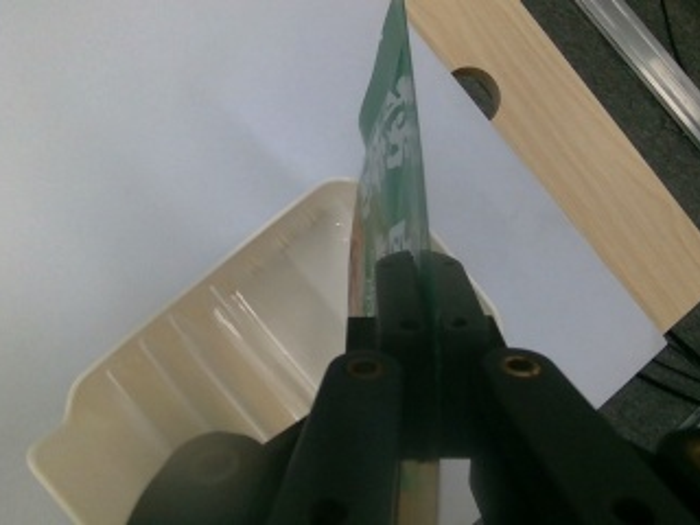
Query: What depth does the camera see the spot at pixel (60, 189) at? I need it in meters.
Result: I'd estimate 0.340 m.
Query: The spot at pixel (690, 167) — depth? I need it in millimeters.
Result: Estimated at 1043 mm.
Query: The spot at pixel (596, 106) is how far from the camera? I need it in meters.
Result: Roughly 0.374 m from the viewpoint.
